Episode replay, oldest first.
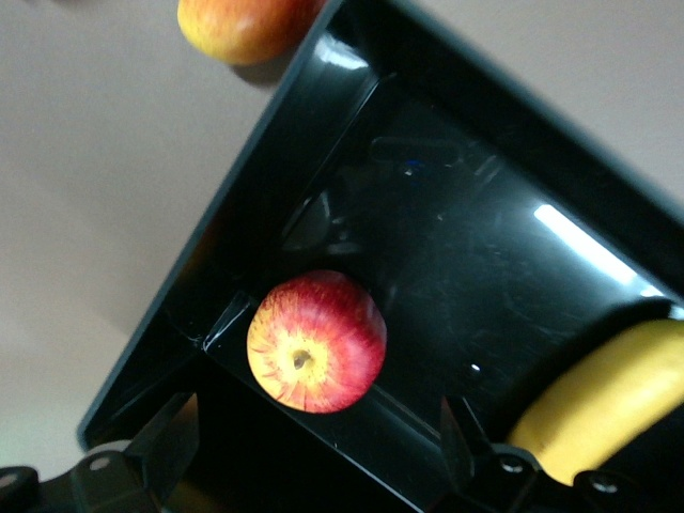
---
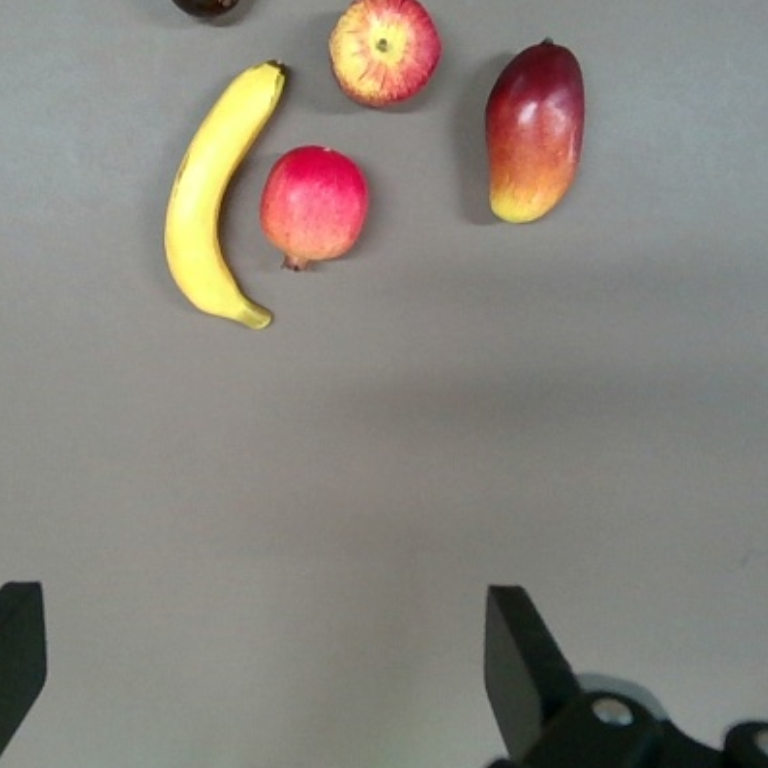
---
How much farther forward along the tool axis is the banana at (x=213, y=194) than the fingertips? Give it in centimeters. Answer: 38.0 cm.
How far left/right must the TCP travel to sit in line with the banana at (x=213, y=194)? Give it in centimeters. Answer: 6.0 cm left.
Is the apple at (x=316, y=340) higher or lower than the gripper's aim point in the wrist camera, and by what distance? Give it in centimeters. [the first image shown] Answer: 2.1 cm up.
